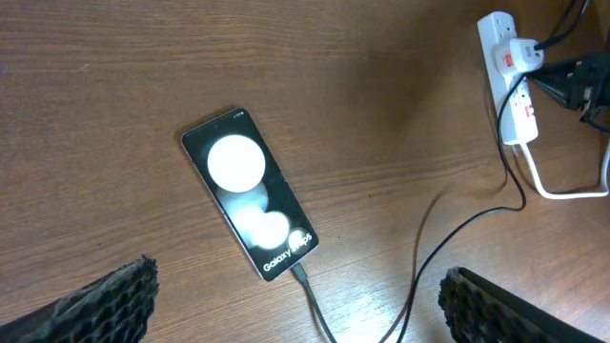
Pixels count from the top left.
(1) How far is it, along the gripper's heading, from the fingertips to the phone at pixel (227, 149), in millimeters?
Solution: Around 209 millimetres
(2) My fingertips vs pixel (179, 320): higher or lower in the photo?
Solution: Higher
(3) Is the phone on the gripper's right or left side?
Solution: Left
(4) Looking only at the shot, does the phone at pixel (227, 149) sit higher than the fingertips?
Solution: Yes
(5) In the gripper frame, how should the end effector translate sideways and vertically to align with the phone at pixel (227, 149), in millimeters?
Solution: Left by 76 millimetres; down by 40 millimetres
